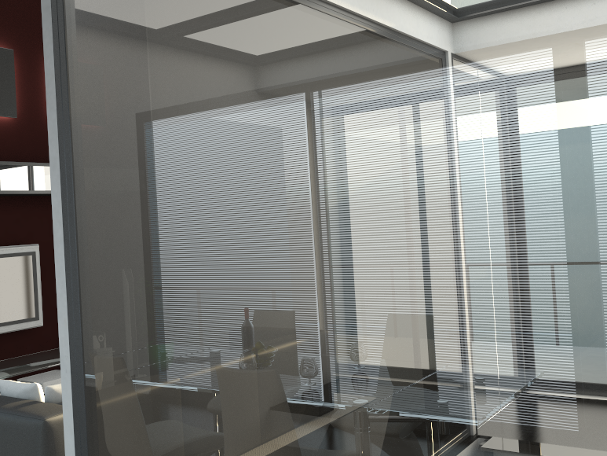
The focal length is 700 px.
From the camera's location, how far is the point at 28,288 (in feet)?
21.9

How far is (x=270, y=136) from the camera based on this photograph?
172 centimetres

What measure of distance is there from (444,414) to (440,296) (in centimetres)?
25

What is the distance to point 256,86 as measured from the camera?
1739mm

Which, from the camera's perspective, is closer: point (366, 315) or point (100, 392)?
point (366, 315)

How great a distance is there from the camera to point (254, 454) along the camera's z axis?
179 cm

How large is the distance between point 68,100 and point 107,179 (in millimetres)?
306

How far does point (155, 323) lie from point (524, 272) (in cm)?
106

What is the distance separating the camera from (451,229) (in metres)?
1.47

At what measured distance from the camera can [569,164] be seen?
1329mm

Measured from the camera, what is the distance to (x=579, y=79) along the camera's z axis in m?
1.31

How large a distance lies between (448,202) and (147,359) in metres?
1.02

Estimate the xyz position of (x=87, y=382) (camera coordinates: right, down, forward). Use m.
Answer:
(-0.67, 0.48, 2.15)

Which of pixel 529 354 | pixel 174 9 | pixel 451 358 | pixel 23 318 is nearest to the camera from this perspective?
pixel 529 354

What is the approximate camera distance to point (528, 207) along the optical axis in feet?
4.52

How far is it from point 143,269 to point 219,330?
1.05ft

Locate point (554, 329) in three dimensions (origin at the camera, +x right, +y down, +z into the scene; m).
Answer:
(0.48, 0.20, 1.36)

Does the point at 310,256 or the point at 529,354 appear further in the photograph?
the point at 310,256

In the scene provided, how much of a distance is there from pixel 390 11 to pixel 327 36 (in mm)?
167

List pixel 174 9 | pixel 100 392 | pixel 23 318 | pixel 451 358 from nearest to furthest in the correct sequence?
pixel 451 358, pixel 174 9, pixel 100 392, pixel 23 318

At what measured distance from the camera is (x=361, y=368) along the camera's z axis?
5.27ft

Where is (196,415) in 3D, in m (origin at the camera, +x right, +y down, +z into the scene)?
(-0.29, 0.51, 1.90)

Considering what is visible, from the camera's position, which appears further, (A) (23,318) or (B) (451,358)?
(A) (23,318)
